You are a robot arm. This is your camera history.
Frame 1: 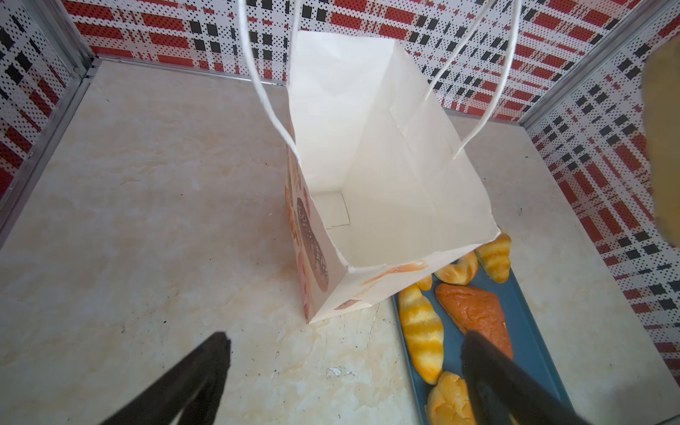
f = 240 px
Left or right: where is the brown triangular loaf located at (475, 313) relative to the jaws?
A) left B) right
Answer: B) right
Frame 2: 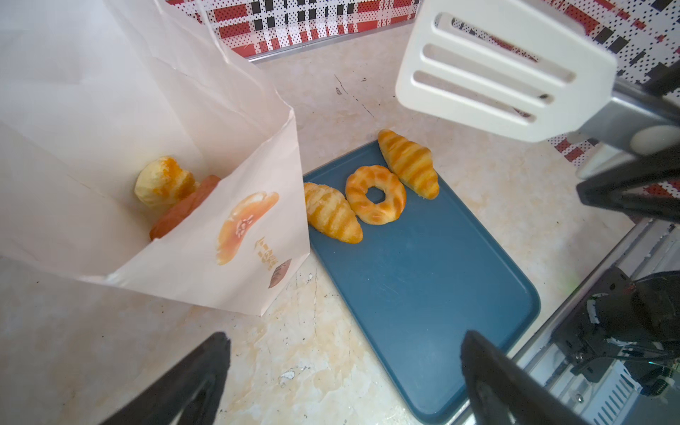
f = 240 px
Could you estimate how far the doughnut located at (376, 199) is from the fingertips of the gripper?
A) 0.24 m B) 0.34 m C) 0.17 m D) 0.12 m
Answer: B) 0.34 m
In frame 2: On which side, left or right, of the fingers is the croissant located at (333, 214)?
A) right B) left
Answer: B) left
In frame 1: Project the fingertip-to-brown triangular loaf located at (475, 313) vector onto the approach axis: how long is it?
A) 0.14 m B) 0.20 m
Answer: B) 0.20 m
